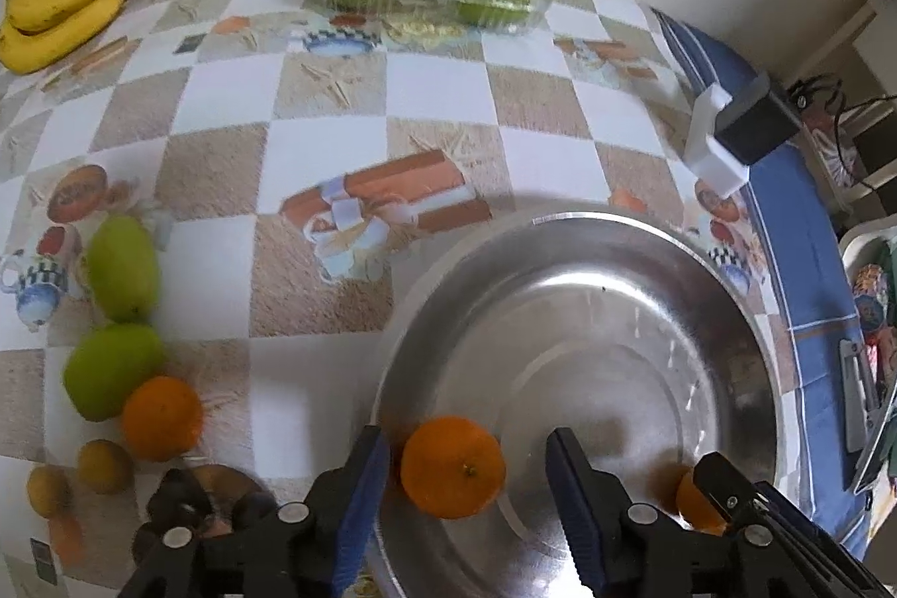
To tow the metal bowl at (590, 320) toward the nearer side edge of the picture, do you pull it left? no
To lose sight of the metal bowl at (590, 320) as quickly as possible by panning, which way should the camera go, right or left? left
